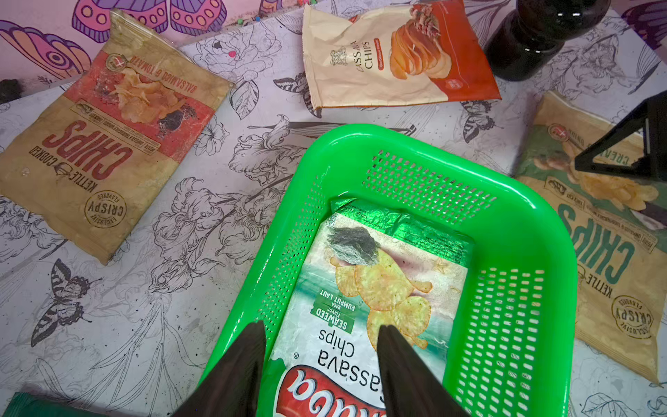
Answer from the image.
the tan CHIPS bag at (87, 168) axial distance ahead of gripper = 23.0 cm
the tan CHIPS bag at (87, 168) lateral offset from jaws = left by 30.8 cm
